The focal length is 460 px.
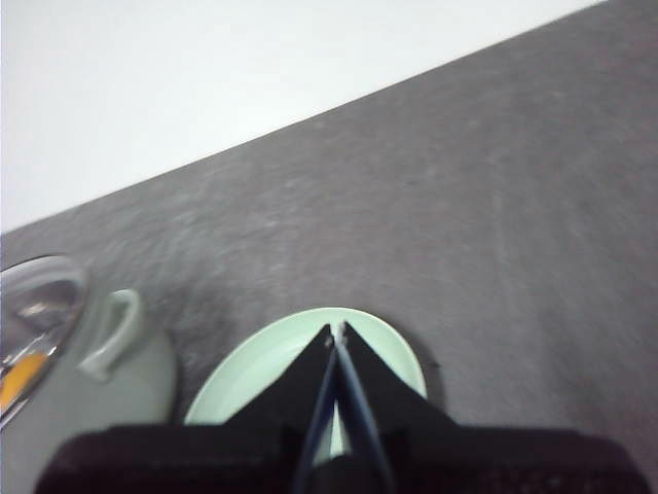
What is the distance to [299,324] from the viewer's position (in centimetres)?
41.3

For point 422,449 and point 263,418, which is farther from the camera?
point 263,418

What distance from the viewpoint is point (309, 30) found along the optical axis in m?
0.70

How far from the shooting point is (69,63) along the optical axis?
2.456ft

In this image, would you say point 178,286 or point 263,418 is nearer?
point 263,418

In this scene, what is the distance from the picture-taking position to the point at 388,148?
61.1 cm

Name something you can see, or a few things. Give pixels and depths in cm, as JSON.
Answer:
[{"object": "plate", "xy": [258, 376], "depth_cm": 40.7}]

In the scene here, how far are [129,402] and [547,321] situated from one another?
320 mm

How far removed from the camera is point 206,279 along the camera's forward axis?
1.845ft

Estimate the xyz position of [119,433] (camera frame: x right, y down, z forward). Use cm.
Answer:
(-2.6, 2.3, 5.6)

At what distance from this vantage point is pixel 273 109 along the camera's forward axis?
0.79 meters

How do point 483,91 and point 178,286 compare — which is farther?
point 483,91

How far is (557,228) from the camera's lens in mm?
399

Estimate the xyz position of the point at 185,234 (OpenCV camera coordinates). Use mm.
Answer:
(-219, -17, 668)

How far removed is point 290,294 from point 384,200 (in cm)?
15.5

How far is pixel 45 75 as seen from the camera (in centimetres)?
76.4

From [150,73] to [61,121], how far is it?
204mm

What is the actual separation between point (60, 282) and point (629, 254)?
49.1cm
